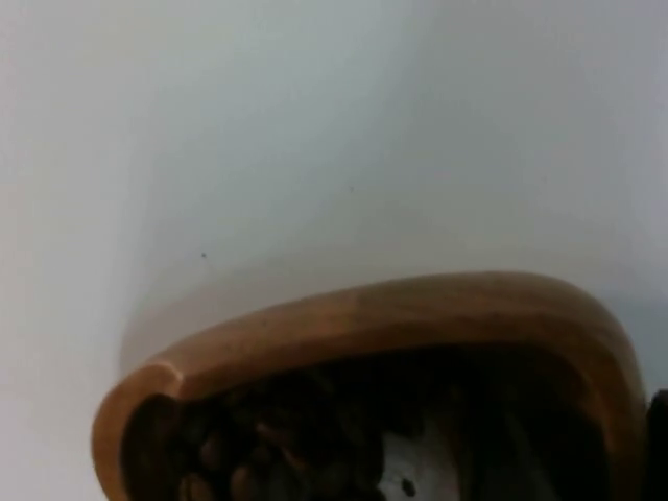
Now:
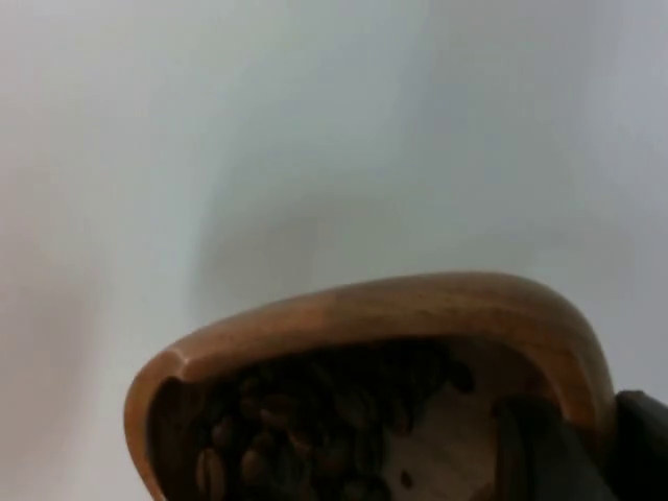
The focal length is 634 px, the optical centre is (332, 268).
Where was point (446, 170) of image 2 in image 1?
[451, 17]
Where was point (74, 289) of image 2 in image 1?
out of view
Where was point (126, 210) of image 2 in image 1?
out of view
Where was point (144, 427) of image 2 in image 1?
moved
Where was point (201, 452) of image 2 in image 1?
moved
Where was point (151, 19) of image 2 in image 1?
out of view
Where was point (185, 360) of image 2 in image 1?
moved
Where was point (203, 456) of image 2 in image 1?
moved
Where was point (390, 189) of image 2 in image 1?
[361, 49]
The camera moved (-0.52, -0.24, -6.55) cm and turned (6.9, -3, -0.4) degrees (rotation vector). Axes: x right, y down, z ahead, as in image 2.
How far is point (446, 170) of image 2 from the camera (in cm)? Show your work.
Same point in image 1: (451, 17)
Lens distortion: small
Without the rotation = (451, 17) rotated by (-6.9, 3, 0.4) degrees = (482, 100)
Disparity in y = 100 - 170 = -70 px
Pixels from centre = 100 - 268 = -168 px
Depth = (focal length × move down - pixels from centre × move ahead) / disparity = (634 × (-0.24) - (-168) × (-6.55)) / (-70) = (-152.16 - 1100.4) / (-70) = -1252.56 / (-70) = 17.9 cm
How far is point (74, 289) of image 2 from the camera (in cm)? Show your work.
Same point in image 1: out of view, so can't triangulate
Estimated depth ≈ 19.7 cm
